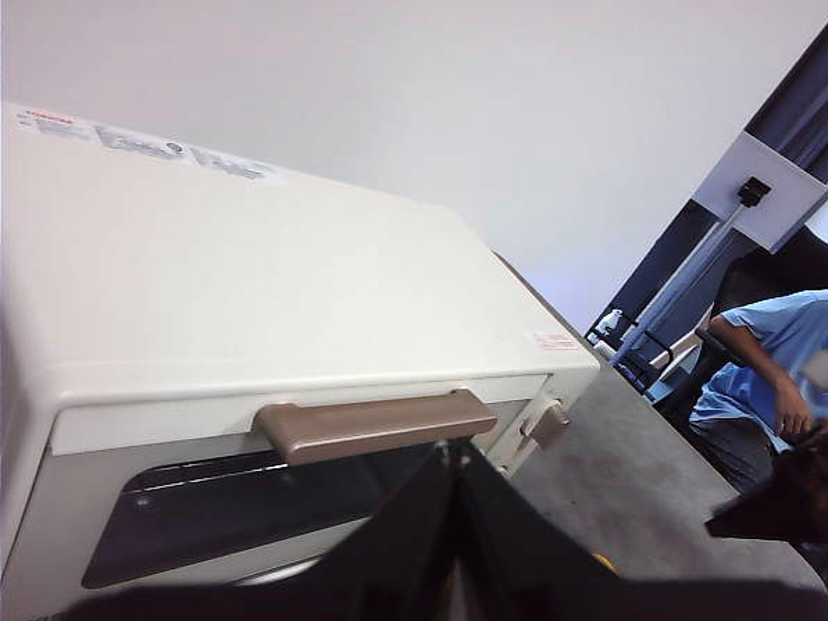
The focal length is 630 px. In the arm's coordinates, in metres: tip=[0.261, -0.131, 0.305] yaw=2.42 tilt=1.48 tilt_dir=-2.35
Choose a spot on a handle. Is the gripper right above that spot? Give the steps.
Handle: at (323, 431)
Where the gripper would land: below the image
Offset right in the image ≈ -0.014 m
Offset up in the image ≈ 0.122 m
Image right, in the arm's axes = (cos(yaw), sin(yaw)) = (cos(2.42), sin(2.42)) = (-0.751, 0.661)
Image up, in the arm's axes = (-sin(yaw), cos(yaw)) = (-0.661, -0.751)
Move = offset right · image right + offset up · image up = -0.014 · (-0.751, 0.661) + 0.122 · (-0.661, -0.751) = (-0.070, -0.101) m
Target = tip + move = (0.261, -0.131) + (-0.070, -0.101) = (0.191, -0.232) m
Length of the move = √((-0.070)² + (-0.101)²) = 0.123 m
Lined up (within 0.02 m)? 0.123 ≥ 0.02, so no
